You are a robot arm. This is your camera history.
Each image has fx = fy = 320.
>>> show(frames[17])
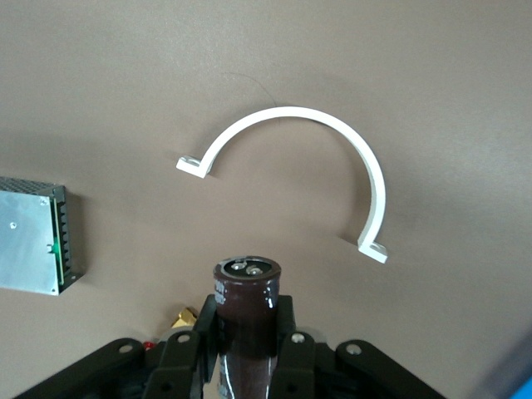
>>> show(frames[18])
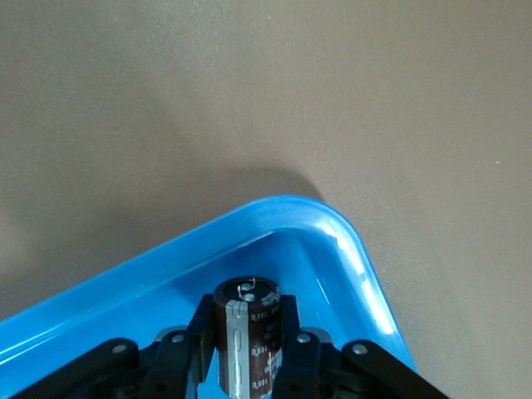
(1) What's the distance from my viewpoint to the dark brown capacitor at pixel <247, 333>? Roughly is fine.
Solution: about 0.13 meters
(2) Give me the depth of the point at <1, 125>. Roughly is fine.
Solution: about 0.15 meters
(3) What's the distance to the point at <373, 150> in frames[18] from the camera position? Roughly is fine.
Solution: about 0.16 meters
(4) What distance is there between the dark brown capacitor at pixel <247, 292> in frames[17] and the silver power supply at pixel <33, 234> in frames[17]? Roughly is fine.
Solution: about 0.25 meters
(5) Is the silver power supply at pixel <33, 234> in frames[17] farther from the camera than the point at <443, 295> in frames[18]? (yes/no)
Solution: yes
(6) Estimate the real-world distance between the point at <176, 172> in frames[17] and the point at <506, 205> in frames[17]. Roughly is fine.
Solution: about 0.30 meters
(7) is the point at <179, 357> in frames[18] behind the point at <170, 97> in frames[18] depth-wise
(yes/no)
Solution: no
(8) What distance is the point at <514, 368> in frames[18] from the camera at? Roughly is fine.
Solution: about 0.19 meters
